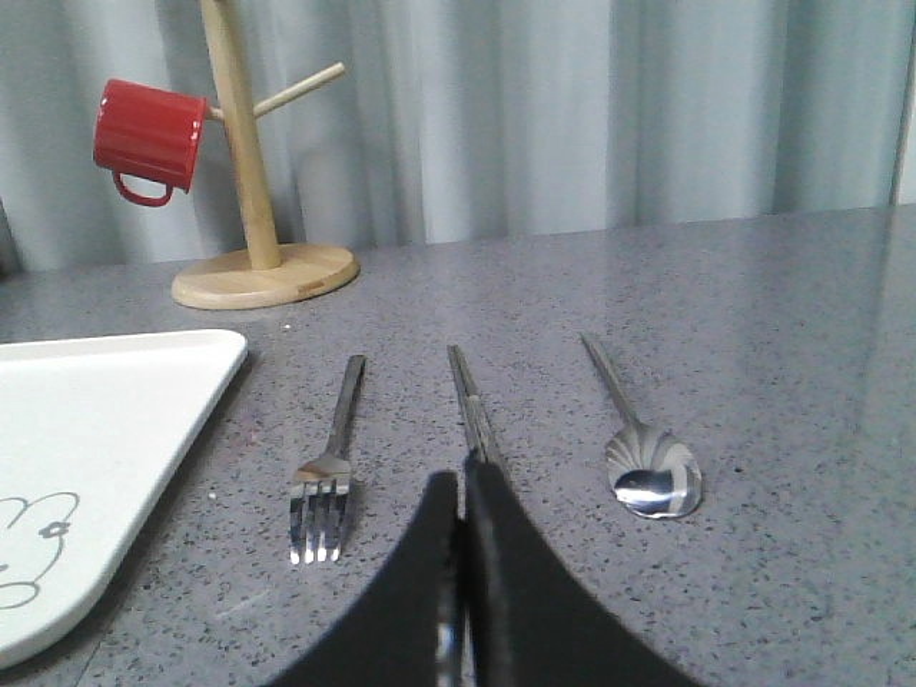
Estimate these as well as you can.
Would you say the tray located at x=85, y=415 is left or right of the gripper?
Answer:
Left.
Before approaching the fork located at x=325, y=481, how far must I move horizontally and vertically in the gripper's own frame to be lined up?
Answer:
Move 5.7 centimetres to the left and 9.1 centimetres down.
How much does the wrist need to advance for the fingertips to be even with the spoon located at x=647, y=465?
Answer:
Estimated 16.4 centimetres.
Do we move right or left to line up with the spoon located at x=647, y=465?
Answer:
My answer: right.
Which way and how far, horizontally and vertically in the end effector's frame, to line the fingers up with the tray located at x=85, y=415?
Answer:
The alignment correction needed for the tray located at x=85, y=415 in the gripper's frame is 20.3 centimetres to the left and 10.8 centimetres down.
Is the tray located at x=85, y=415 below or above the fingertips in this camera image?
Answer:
In the camera image, the tray located at x=85, y=415 is above the fingertips.
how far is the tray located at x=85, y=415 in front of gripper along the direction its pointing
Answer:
I'd say 24.2 centimetres.
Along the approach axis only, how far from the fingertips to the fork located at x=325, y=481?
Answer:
It's 15.2 centimetres.
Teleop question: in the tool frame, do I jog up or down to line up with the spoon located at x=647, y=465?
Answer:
Go down.
